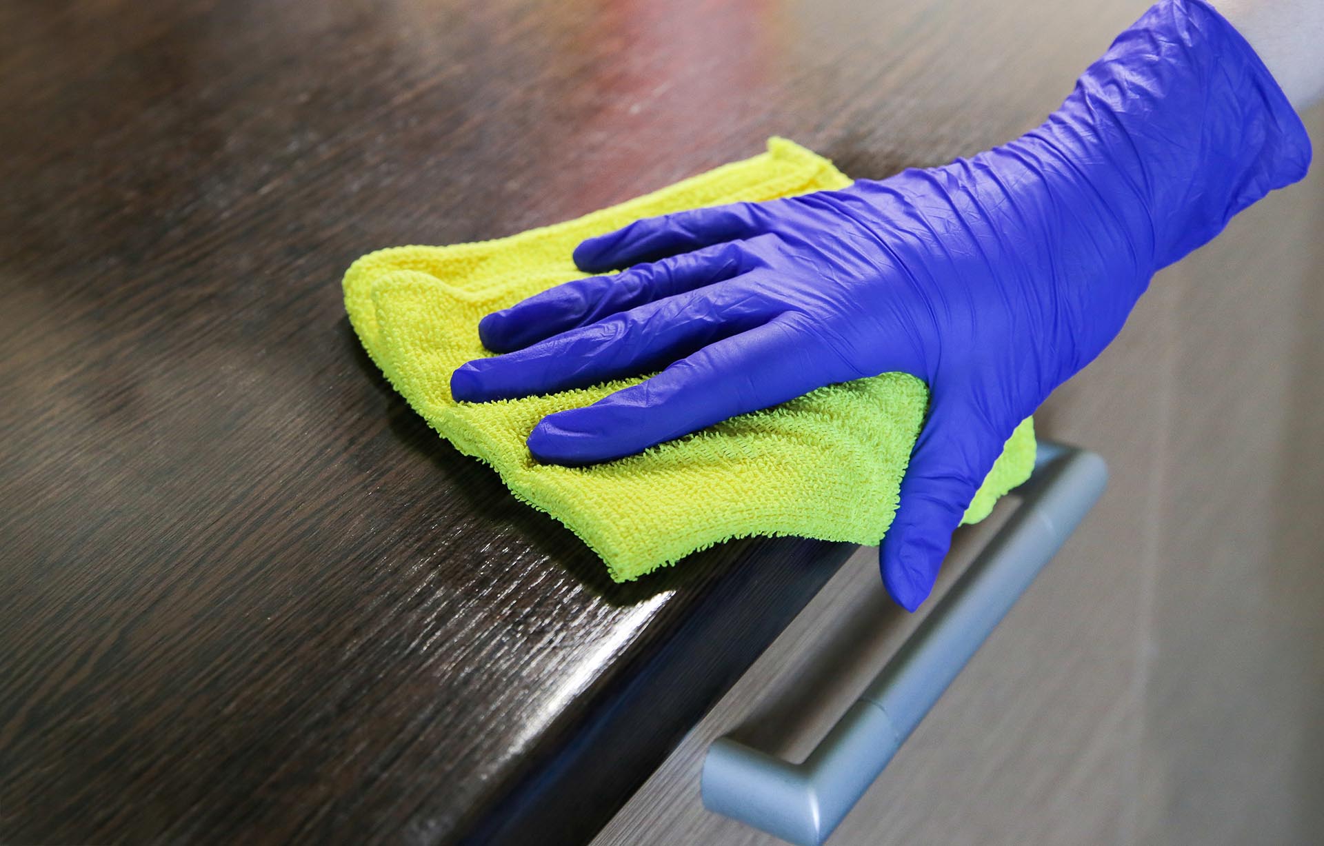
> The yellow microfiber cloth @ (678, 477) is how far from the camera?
~38.4 cm
